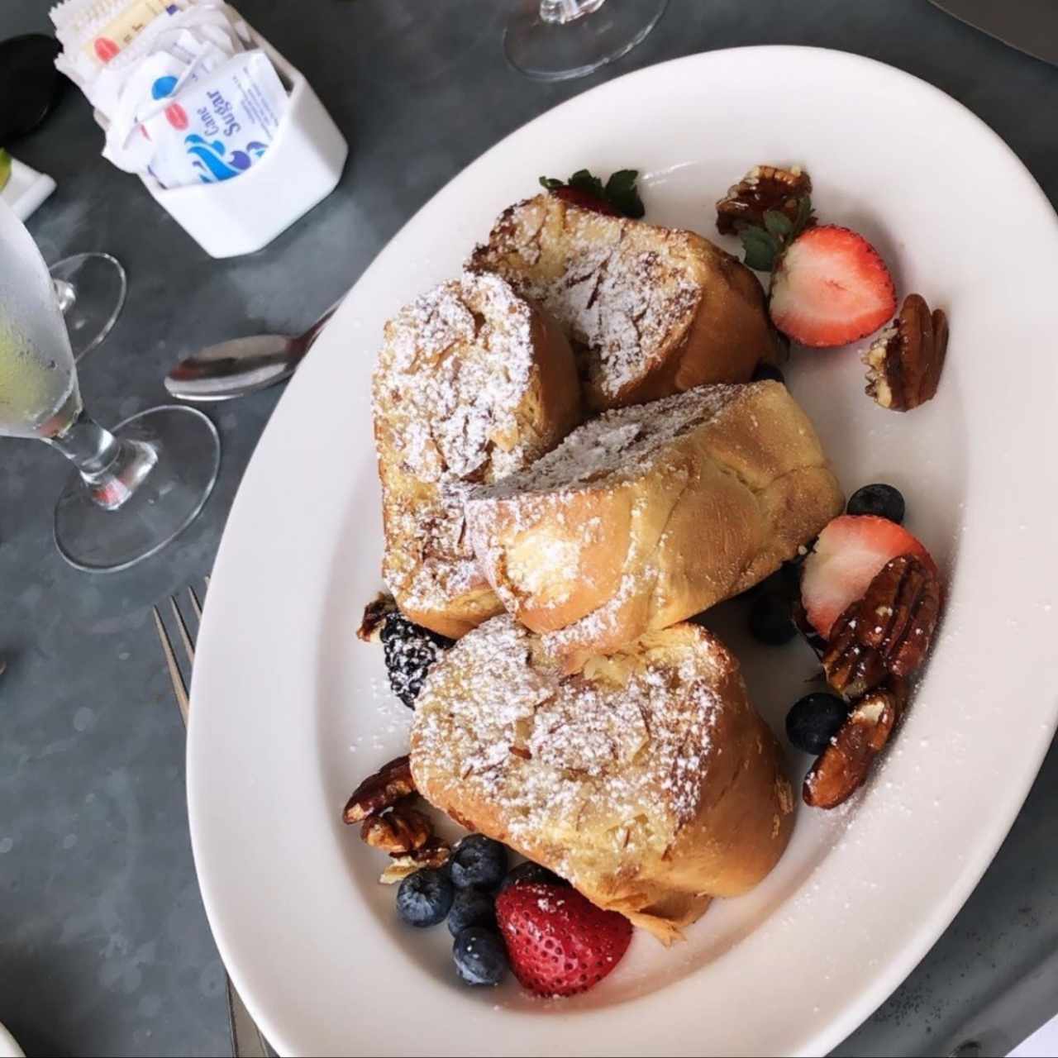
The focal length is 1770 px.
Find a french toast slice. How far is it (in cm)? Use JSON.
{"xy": [611, 767], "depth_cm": 44.5}
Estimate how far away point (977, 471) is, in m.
0.452
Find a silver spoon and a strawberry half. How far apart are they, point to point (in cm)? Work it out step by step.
Silver spoon: at (241, 364), depth ≈ 61.8 cm
Strawberry half: at (559, 937), depth ≈ 45.0 cm
Gap across the image ≈ 19.5 cm
Depth gap = 61.8 − 45.0 = 16.8 cm
Distance = √(gap across the image² + depth gap²) = √(19.5² + 16.8²) = 25.7 cm
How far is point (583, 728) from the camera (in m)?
0.452
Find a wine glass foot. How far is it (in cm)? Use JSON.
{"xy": [148, 499], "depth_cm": 61.7}
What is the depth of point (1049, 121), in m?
0.514
